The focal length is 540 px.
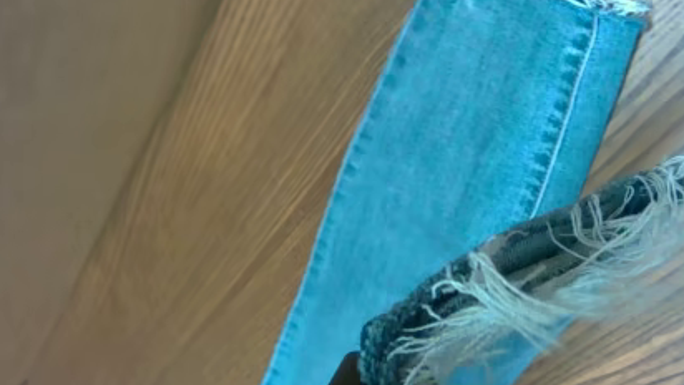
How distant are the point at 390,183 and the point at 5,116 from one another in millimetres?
278

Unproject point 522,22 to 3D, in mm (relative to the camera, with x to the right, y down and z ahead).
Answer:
(101, -95, 294)

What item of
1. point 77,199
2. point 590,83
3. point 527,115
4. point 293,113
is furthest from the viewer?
point 77,199

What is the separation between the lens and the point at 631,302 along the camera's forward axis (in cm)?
29.4

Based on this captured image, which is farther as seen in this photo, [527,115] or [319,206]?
[319,206]

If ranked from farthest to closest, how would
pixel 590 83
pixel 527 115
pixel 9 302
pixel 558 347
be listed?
1. pixel 9 302
2. pixel 558 347
3. pixel 527 115
4. pixel 590 83

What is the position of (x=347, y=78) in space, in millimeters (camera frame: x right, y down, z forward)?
(5, -80, 378)

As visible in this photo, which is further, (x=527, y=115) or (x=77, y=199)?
(x=77, y=199)

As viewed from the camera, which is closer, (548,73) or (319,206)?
(548,73)

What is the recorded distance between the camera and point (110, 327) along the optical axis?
68.8 centimetres

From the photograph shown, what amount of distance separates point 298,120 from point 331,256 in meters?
0.11

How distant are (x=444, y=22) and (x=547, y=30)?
0.211ft

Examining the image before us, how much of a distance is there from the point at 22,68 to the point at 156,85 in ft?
0.41

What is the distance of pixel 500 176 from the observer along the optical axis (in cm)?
32.3

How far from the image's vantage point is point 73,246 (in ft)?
2.08

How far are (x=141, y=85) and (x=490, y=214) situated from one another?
1.037ft

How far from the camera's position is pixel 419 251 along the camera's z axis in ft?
1.23

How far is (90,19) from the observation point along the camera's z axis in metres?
0.38

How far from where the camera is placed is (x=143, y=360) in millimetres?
658

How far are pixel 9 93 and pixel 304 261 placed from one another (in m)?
0.24

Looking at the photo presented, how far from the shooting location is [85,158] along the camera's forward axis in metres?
0.51

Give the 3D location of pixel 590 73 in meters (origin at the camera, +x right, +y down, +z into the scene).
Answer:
(0.132, -0.063, 0.275)

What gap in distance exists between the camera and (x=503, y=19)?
30.0 centimetres
